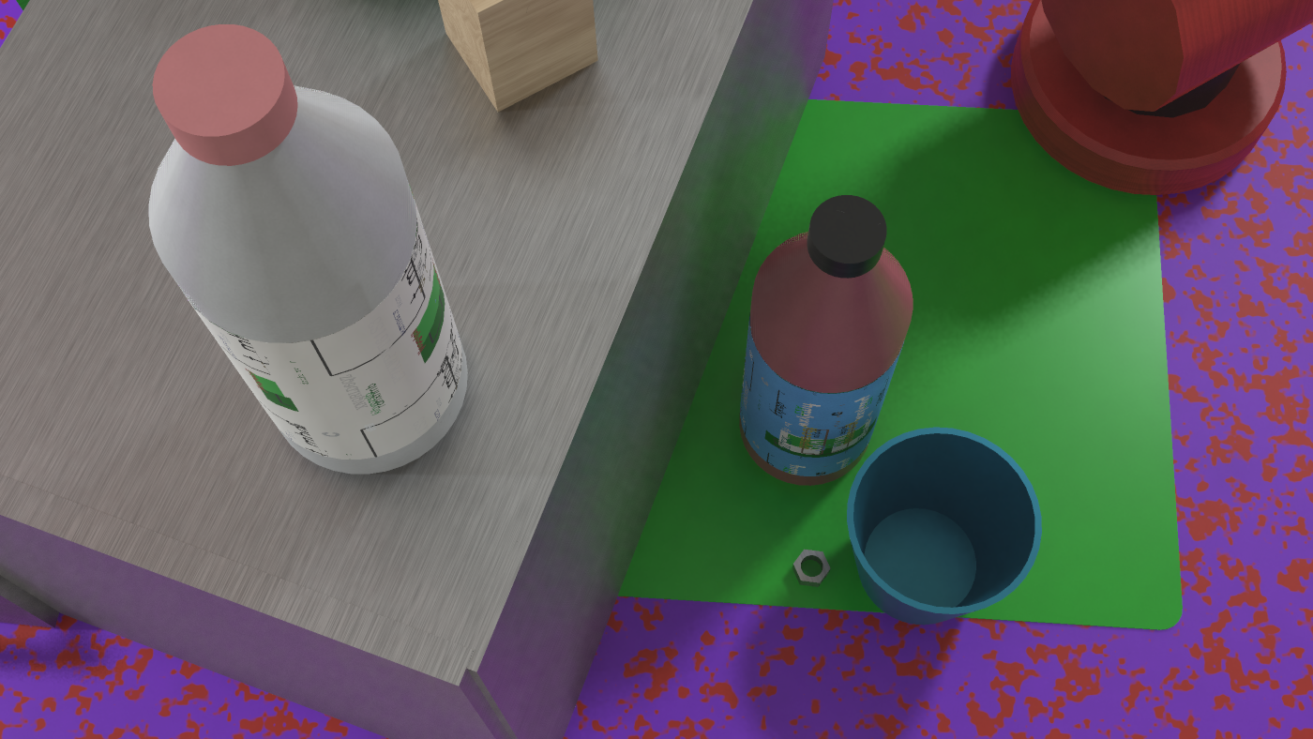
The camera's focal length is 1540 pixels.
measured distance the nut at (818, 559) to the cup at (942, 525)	7 centimeters
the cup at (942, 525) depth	77 centimeters
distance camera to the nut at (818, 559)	77 centimeters
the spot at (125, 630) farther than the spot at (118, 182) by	17 centimeters
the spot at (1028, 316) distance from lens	82 centimeters
